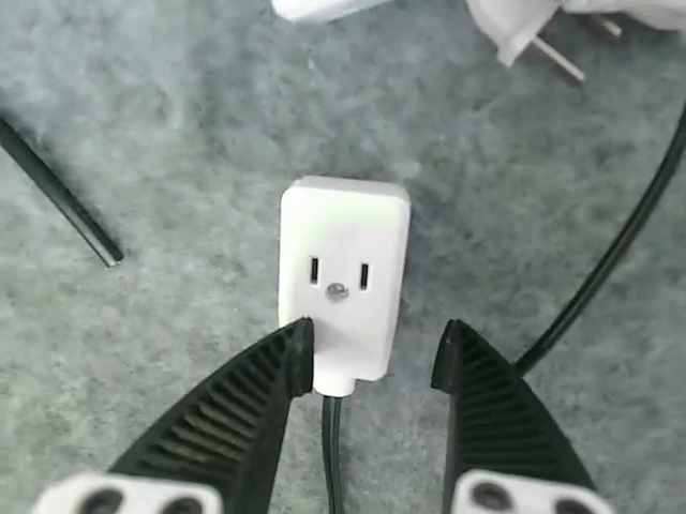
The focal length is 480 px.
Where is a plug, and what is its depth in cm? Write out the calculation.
Pixel: (344, 225)
Edges: (328, 395), (348, 179)
Size in the image = √((348 - 328)² + (395 - 179)²) = 217 px
True size ≈ 5.7 cm
Distance from the camera = focal length × true size / size in the image = 480 × 5.7 / 217 = 12.6 cm
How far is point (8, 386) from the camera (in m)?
0.147
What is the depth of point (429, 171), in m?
0.128
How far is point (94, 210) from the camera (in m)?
0.132
